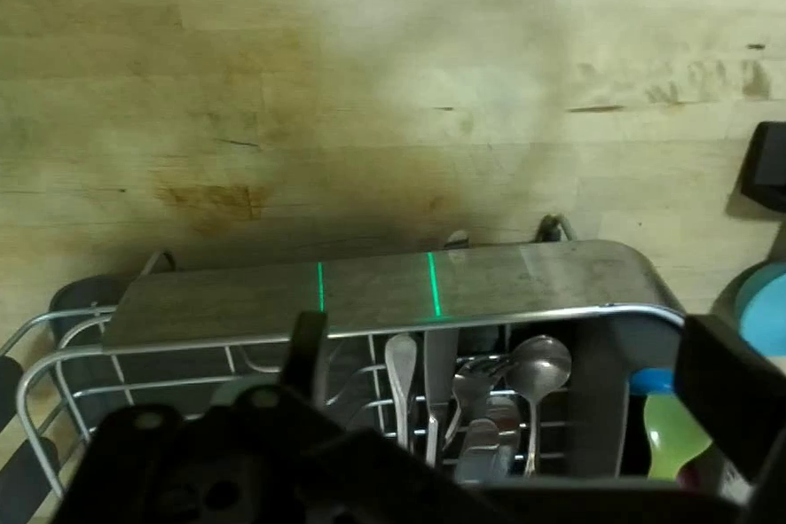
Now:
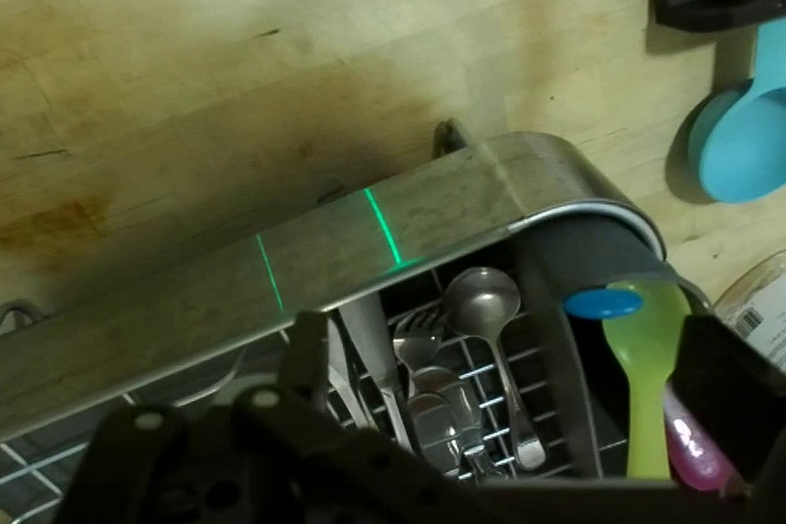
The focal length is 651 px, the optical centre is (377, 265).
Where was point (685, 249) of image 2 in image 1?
hidden
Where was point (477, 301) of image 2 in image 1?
[536, 364]
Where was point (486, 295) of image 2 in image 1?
[545, 362]
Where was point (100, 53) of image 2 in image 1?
[316, 84]
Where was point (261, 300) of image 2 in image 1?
[391, 305]
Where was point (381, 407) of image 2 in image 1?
[424, 429]
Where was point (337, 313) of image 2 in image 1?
[421, 335]
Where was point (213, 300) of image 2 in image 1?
[351, 294]
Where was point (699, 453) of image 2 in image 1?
out of view
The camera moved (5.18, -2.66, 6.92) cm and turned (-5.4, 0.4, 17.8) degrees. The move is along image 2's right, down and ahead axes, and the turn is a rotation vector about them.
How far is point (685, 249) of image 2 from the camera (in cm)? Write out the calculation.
Match in image 1: hidden, so can't triangulate
Depth ~ 42.5 cm
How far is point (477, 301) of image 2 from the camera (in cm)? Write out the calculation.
Match in image 1: (536, 364)
Lens distortion: small
With the camera's turn undone = (536, 364) rotated by (5.4, -0.4, -17.8) degrees = (543, 251)
Shift in x = 543 - 477 = 66 px
Pixels from centre = 543 - 377 = 166 px
Depth = (focal length * move right - pixels from centre * move ahead) / shift = (651 * 5.18 - 166 * 6.92) / 66 = (3372.18 - 1148.72) / 66 = 2223.46 / 66 = 33.7 cm
